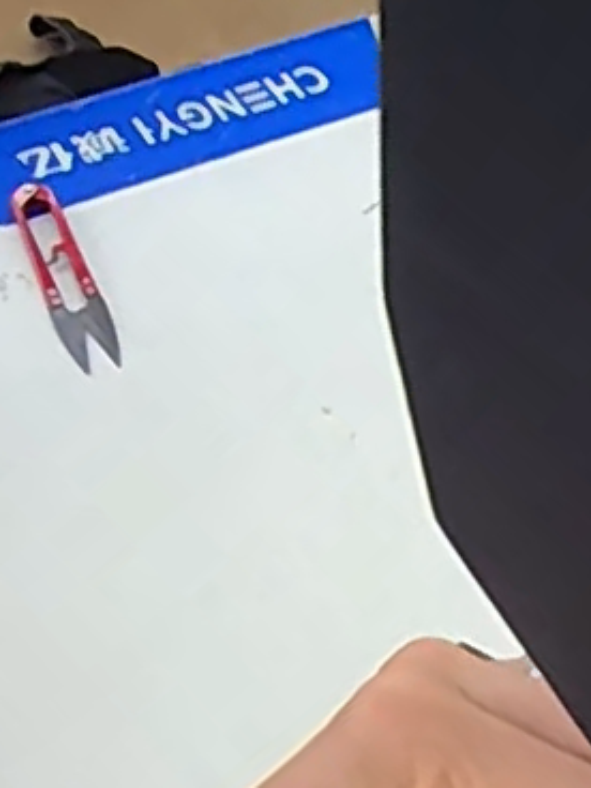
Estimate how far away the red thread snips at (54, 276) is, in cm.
60.1
